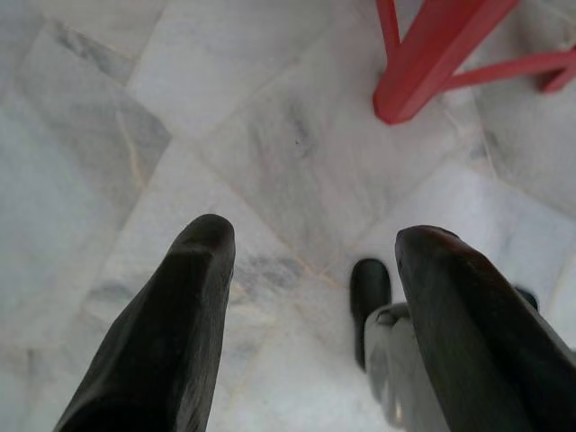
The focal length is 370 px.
(1) What's the camera's distance to point (x=520, y=211)?
Solution: 0.630 meters
(2) How far from the camera would you say point (x=130, y=72) is?
Solution: 0.670 meters
(3) Depth reading at point (x=77, y=90)?
Solution: 0.675 meters
